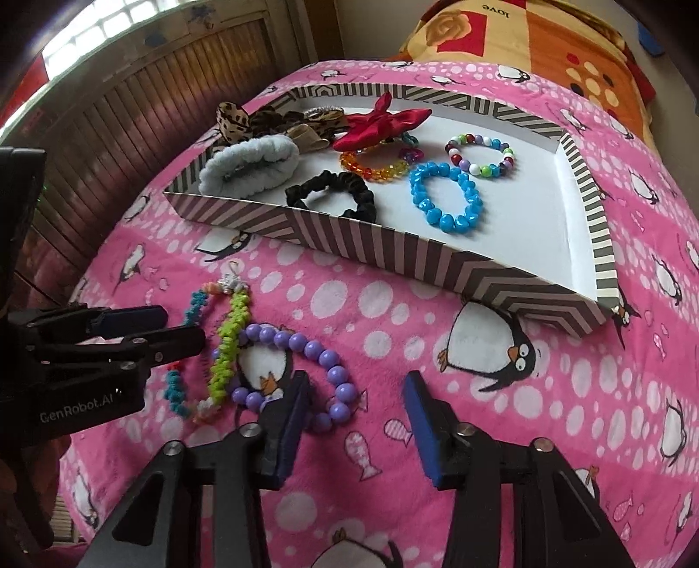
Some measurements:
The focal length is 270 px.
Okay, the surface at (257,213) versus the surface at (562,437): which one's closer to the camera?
That's the surface at (562,437).
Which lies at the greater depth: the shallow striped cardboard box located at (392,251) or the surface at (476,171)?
The surface at (476,171), by depth.
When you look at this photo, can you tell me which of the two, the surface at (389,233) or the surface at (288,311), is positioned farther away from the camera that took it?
I'd go with the surface at (288,311).
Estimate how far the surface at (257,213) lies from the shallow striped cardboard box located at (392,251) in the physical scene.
About 8.5 cm.
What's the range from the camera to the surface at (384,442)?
Maybe 11.0 cm.
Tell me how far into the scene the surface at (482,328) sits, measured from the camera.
12.7 cm or so.
